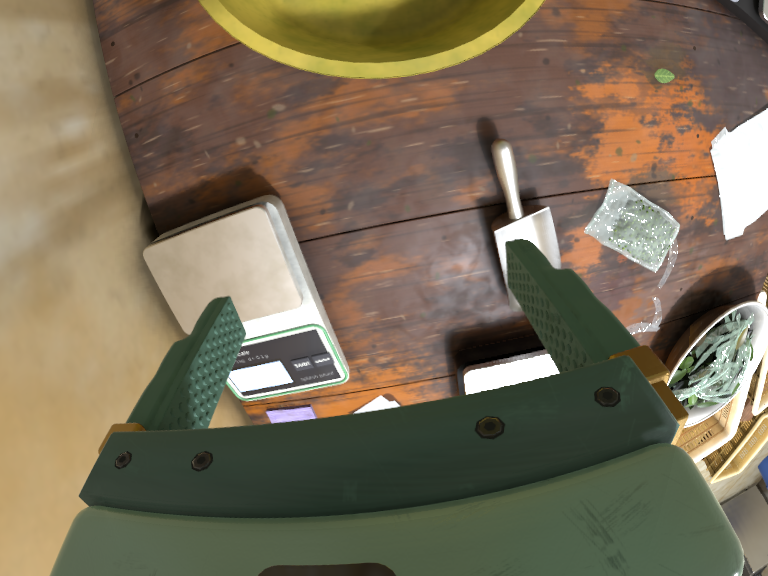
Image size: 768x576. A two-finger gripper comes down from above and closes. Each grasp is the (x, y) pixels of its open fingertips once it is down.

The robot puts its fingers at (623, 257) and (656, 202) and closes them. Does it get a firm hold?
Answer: Yes

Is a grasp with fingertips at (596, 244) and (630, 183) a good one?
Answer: No

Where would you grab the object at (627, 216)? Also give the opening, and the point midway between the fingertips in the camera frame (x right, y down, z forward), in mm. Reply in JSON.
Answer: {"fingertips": [[623, 259], [655, 199]], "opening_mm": 90, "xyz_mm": [329, -75, 424]}

